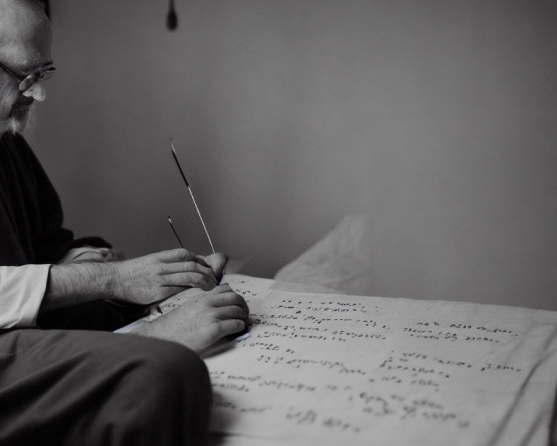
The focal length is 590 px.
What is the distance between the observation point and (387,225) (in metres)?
1.61

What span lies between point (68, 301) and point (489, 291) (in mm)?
1040

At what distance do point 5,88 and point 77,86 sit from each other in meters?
0.79

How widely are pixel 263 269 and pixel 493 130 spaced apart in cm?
75

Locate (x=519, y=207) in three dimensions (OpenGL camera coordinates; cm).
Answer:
(59, 4, -145)

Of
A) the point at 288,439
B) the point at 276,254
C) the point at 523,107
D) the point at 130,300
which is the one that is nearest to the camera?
the point at 288,439

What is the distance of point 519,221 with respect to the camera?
1.46m

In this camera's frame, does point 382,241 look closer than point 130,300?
No

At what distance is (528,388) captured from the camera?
0.75 m

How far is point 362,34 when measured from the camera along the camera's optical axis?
1.53m

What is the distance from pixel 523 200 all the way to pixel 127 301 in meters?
0.97

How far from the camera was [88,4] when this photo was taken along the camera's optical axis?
1.83 meters

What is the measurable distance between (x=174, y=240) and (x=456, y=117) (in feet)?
3.05

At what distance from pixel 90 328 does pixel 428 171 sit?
35.7 inches

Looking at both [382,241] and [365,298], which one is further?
[382,241]

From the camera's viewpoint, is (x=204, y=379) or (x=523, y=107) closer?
(x=204, y=379)

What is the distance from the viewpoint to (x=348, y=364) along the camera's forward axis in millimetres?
836

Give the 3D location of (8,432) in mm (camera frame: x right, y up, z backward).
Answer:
(-299, -232, -658)

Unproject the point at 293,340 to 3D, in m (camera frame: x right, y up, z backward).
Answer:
(0.02, -0.19, -0.94)

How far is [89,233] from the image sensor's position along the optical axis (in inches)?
78.4

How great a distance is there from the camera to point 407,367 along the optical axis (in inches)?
32.4

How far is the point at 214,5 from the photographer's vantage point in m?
1.68

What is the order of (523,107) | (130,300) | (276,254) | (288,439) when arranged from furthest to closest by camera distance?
(276,254) → (523,107) → (130,300) → (288,439)
